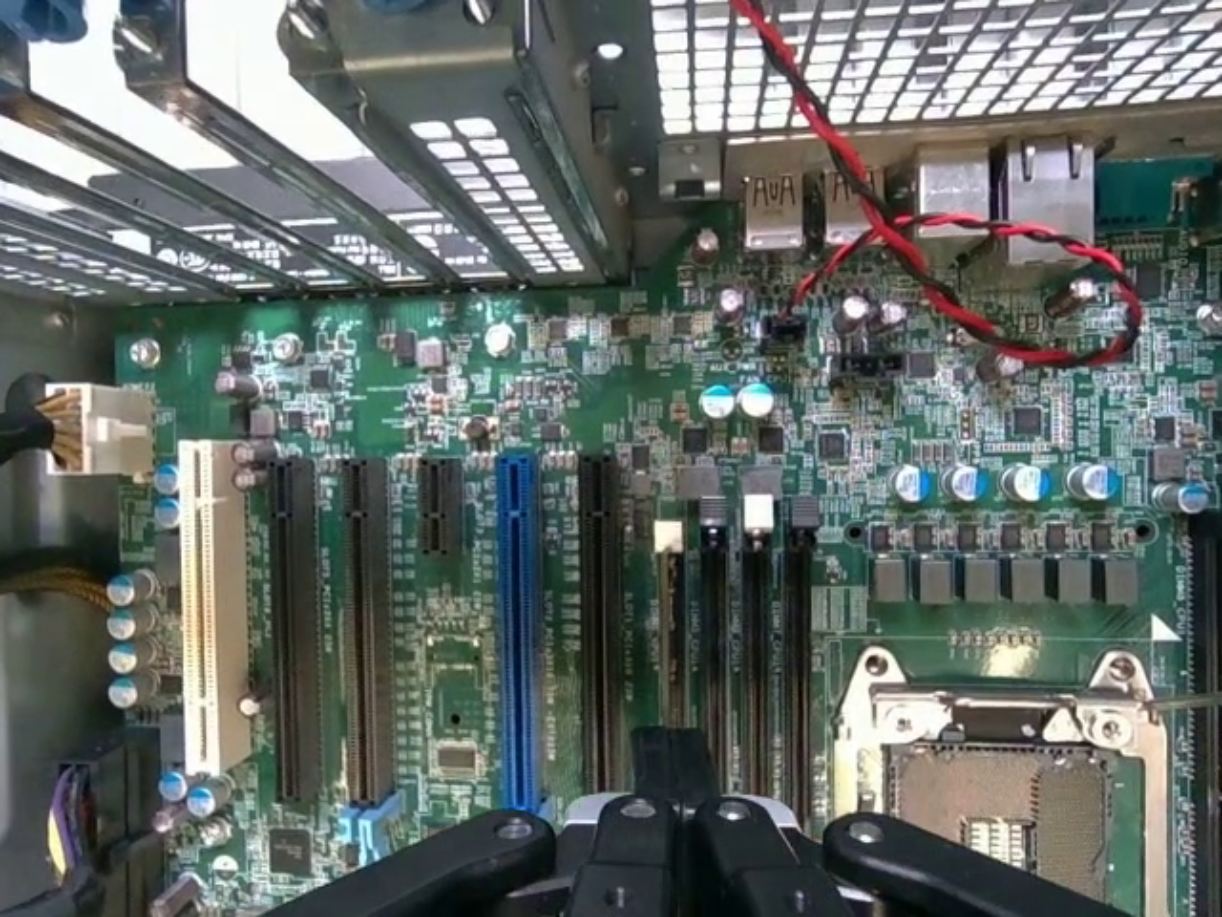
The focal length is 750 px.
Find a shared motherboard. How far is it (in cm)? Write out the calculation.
Pixel: (451, 539)
Edge pixels: (123, 545), (1192, 547)
Apparent span = √((1192 − 123)² + (547 − 545)²) = 1069 px
Actual span ≈ 27.6 cm
Depth = focal length × actual span ÷ apparent span = 750 × 27.6 ÷ 1069 = 19.4 cm
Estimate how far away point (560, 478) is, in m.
0.195
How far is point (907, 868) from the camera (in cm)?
9.0
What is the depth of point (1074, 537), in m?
0.179
